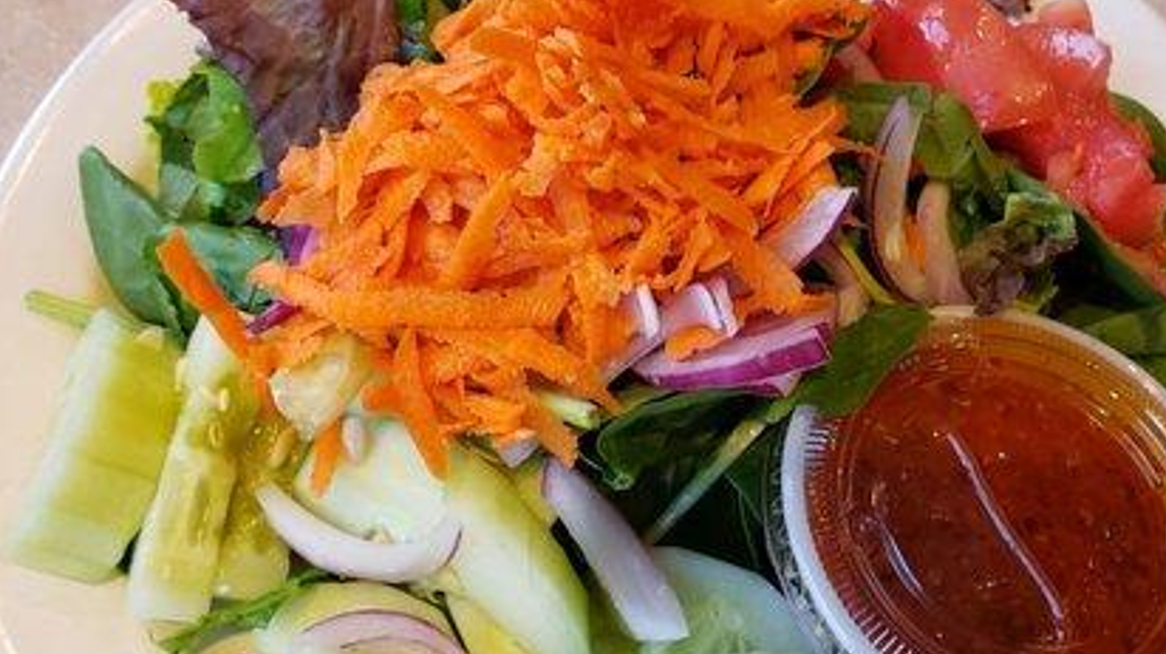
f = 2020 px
1. Report the point-to-point distance between the red onion slice at (895, 202) and the clear plastic lid at (938, 624). Tell me briefly.
Looks like 7.9cm.
